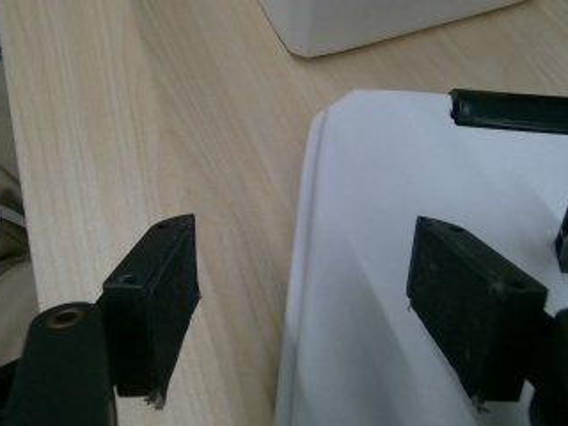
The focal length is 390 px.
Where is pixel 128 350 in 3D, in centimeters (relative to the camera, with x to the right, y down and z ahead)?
(-2.8, 2.5, 6.8)

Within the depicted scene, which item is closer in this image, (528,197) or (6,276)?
(528,197)

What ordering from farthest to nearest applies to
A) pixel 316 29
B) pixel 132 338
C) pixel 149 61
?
pixel 149 61 → pixel 316 29 → pixel 132 338

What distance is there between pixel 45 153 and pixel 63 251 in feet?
0.18

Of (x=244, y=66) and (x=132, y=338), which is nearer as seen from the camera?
(x=132, y=338)

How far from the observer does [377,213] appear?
14.1 cm

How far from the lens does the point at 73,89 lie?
0.20m

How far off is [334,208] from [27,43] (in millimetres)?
206

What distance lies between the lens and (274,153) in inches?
7.23

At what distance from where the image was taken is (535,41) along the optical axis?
21.5 centimetres

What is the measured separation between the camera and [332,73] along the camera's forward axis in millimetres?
205

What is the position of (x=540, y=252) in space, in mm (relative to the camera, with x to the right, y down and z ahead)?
(85, 13, 132)

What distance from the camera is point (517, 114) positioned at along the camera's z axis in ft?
0.51

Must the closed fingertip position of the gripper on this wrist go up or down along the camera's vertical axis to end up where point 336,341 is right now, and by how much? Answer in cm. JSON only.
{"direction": "down", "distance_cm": 3.4}

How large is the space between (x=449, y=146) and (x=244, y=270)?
9.5 centimetres

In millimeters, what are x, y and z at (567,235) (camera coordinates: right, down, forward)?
(78, 6, 110)

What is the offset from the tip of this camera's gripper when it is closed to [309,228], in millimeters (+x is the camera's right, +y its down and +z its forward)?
(6, -1, 28)

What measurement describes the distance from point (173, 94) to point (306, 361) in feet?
0.49

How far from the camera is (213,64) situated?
0.681 feet

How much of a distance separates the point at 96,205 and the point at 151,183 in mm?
26

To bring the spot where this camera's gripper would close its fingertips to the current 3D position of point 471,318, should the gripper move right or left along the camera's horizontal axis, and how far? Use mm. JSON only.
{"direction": "right", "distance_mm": 33}

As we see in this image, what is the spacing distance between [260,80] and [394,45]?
0.254 ft

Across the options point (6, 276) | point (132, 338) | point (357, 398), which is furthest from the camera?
point (6, 276)

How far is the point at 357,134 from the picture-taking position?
0.16 m

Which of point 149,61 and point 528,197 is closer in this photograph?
point 528,197

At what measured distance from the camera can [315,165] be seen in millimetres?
154

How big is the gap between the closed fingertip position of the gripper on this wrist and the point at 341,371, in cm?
4.5
